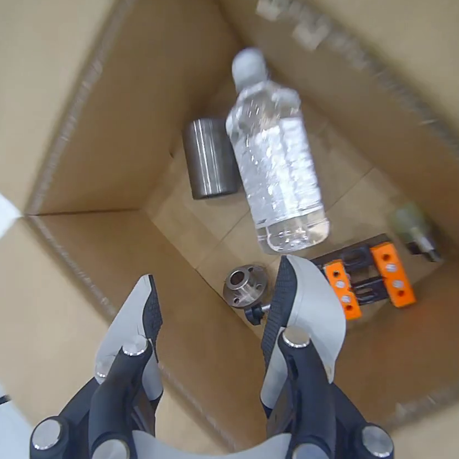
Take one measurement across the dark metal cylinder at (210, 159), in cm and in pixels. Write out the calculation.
True size ≈ 7.7 cm
Endpoints: (203, 118), (218, 196)
Apparent size = √((218 - 203)² + (196 - 118)²) = 79 px
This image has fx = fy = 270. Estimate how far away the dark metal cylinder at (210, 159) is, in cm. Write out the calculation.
Depth = focal length · true size / apparent size = 270 · 7.7 / 79 = 26.3 cm
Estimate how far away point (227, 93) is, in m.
0.288
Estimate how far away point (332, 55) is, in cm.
13.5
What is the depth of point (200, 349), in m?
0.266
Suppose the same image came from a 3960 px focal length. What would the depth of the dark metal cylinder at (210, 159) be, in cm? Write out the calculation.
Depth = focal length · true size / apparent size = 3960 · 7.7 / 79 = 386.0 cm
